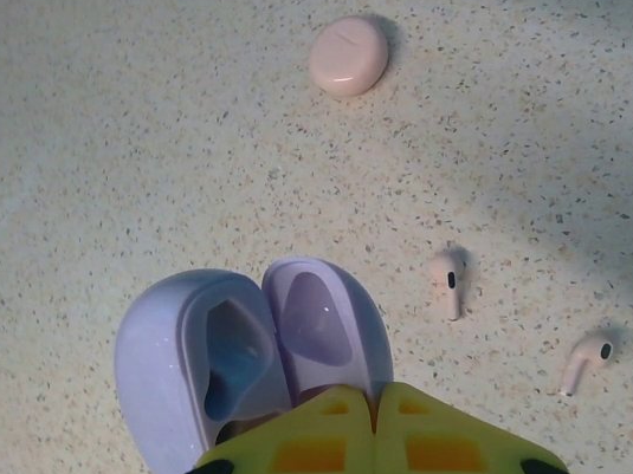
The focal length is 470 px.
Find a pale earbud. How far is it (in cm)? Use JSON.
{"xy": [594, 350], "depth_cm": 19.3}
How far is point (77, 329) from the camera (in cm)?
31.1
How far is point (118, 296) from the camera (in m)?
0.306
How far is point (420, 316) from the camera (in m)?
0.234
